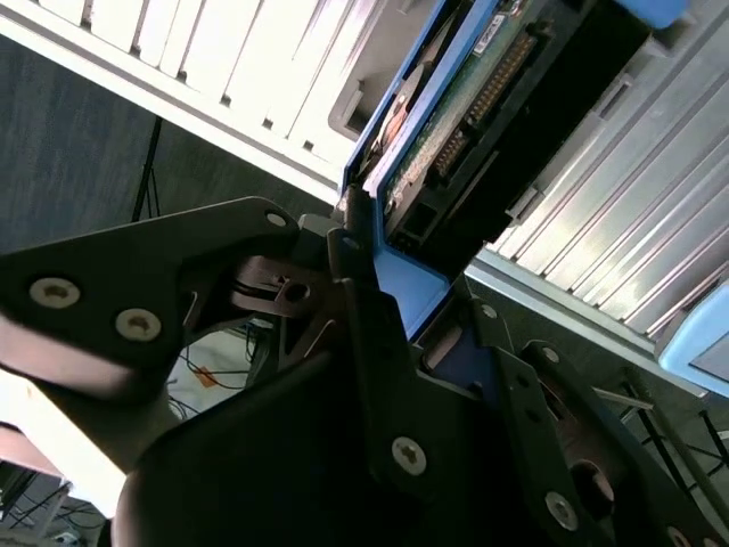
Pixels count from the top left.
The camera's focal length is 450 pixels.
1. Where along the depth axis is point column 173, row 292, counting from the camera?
77mm
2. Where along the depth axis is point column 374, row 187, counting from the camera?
163mm
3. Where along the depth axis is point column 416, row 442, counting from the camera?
70mm
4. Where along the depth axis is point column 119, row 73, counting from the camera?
373mm
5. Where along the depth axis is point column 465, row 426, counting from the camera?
83mm
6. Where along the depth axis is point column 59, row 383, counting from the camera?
65mm
